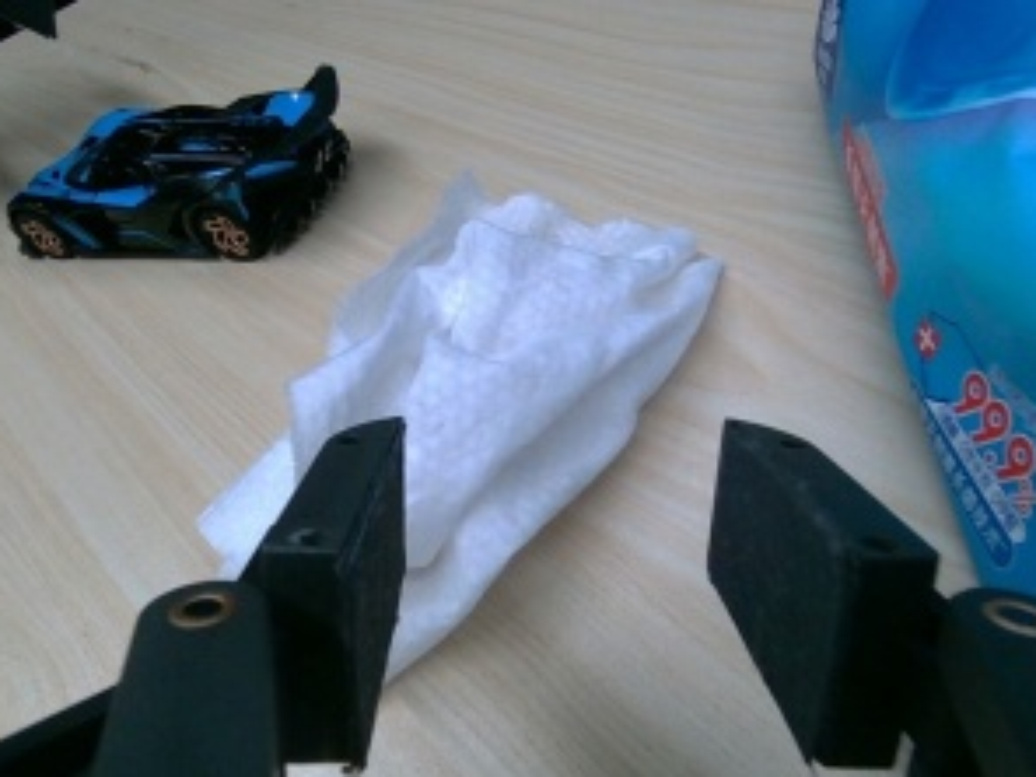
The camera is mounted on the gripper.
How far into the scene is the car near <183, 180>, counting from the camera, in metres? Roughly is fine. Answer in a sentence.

The estimated depth of the car near <183, 180> from the camera is 0.25 m.

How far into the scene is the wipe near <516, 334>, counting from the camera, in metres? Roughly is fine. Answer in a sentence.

The estimated depth of the wipe near <516, 334> from the camera is 0.17 m.

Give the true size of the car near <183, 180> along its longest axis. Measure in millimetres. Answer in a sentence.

Lengthwise, the car near <183, 180> comes in at around 129 mm.

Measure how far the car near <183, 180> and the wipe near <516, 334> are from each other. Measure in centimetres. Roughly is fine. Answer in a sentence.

The 3D distance between the car near <183, 180> and the wipe near <516, 334> comes to 15 cm.

